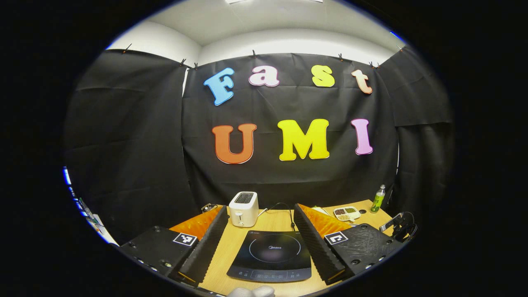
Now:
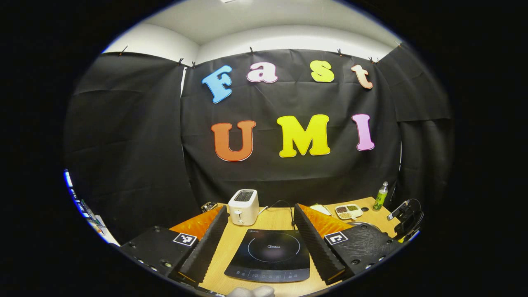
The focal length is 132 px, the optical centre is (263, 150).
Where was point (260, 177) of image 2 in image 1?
[259, 179]
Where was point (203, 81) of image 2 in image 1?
[205, 82]
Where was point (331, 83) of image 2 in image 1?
[331, 88]
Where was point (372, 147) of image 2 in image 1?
[371, 152]
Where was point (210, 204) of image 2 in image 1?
[210, 205]
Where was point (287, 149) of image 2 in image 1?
[287, 153]
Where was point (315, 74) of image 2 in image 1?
[316, 78]
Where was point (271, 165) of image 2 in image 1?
[270, 168]
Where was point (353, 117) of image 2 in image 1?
[352, 122]
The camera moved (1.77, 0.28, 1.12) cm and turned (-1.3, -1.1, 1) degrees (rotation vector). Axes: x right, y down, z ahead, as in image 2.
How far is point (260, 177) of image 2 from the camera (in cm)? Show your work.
Same point in image 1: (259, 179)
Lens distortion: small
Corrected for the turn = (259, 179) rotated by (1.3, 1.1, -1) degrees = (262, 176)
Parallax in x = 262 - 260 = 2 px, too small to triangulate
Estimated depth ≈ 82.1 cm
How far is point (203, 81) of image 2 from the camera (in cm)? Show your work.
Same point in image 1: (205, 82)
Lens distortion: too large to triangulate
Estimated depth ≈ 81.0 cm
